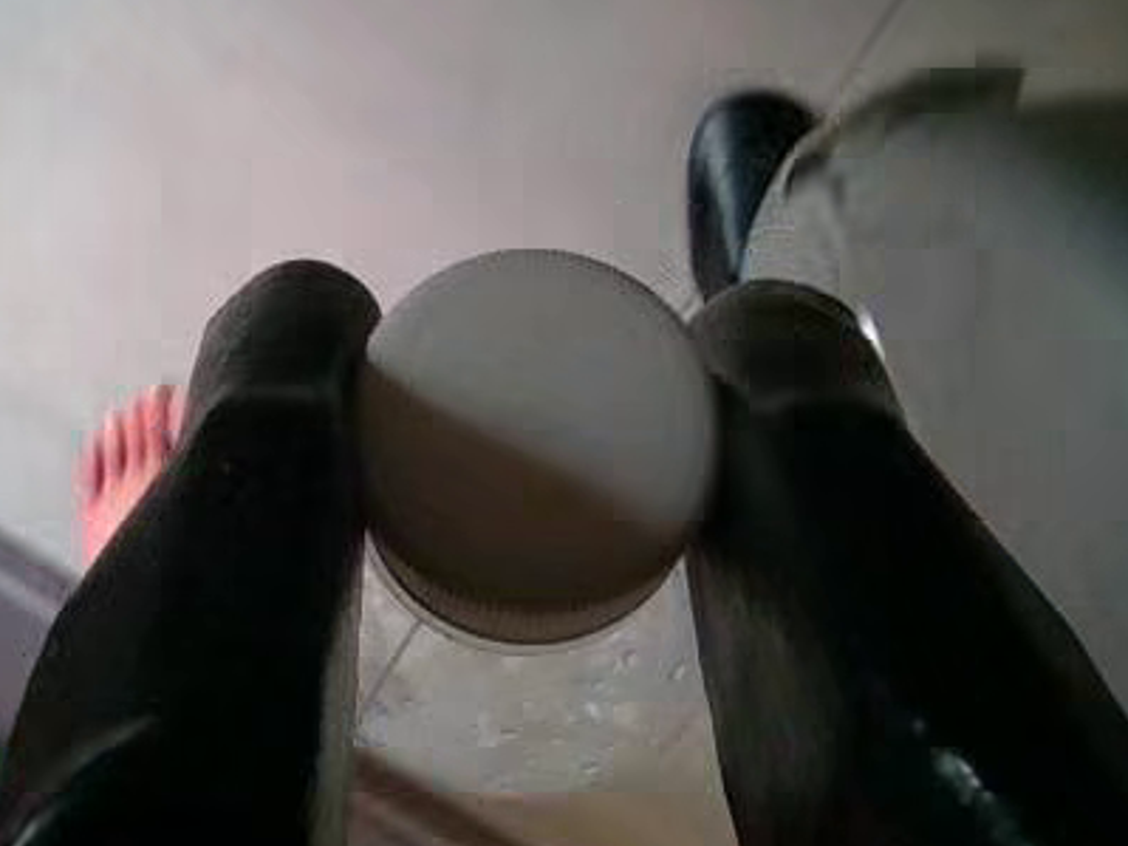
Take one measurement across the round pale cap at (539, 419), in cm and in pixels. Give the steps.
Actual size ≈ 2.9 cm
Edges: (539, 250), (539, 643)
Size in the image = 643 − 250 = 393 px
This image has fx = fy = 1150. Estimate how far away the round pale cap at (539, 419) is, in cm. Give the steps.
Distance = focal length × actual size / size in the image = 1150 × 2.9 / 393 = 8.5 cm
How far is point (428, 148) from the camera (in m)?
0.616
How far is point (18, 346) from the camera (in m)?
0.685
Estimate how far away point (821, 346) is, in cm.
8.5
